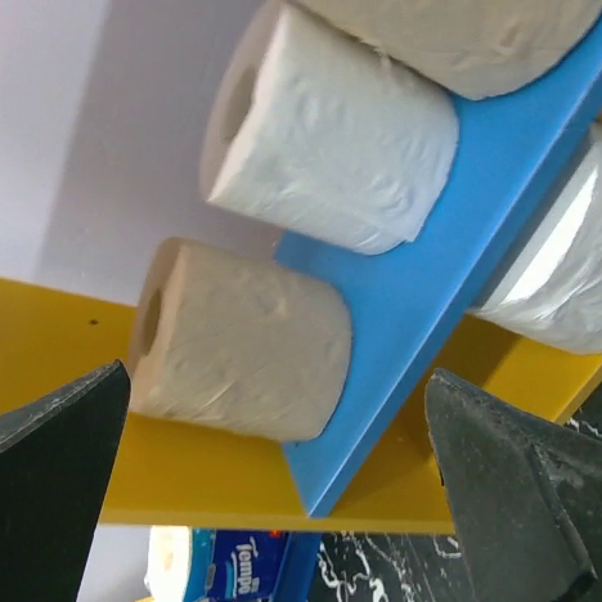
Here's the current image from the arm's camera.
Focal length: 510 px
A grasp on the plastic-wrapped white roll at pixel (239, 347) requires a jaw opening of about 9.4 cm.
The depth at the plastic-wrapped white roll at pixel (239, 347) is 25.9 cm.
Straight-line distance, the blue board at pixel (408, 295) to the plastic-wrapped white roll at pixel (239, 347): 9.0 cm.
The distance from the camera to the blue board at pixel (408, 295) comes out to 25.7 cm.
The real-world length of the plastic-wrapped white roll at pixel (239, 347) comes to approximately 13.7 cm.
